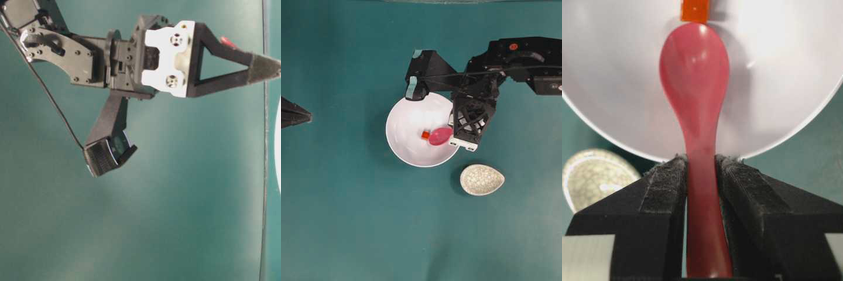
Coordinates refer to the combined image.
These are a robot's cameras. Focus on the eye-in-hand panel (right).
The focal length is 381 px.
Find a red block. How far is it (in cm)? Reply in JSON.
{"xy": [696, 10], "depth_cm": 20.4}
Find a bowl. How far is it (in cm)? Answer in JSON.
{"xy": [798, 88], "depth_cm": 18.5}
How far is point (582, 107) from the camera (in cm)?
20.0
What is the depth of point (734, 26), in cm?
21.4
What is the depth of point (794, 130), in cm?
17.7
